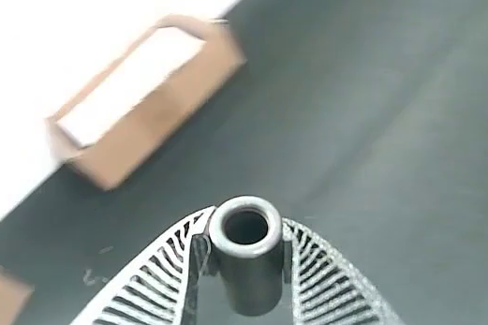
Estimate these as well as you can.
What distance separates the cardboard box at (112, 158) from the camera?

approx. 458 millimeters

Tell me how wide the dark grey metal sleeve at (245, 225) is.

approx. 19 millimeters

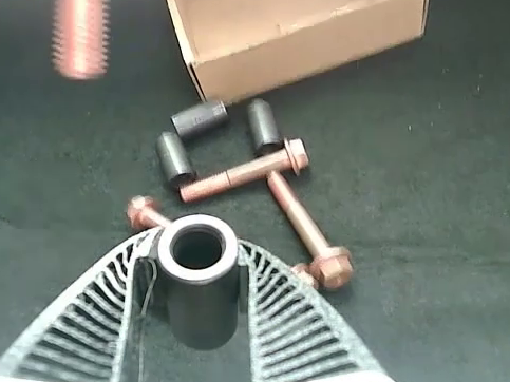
What distance separates the dark grey metal sleeve at (206, 115) from the camera?

approx. 311 millimeters

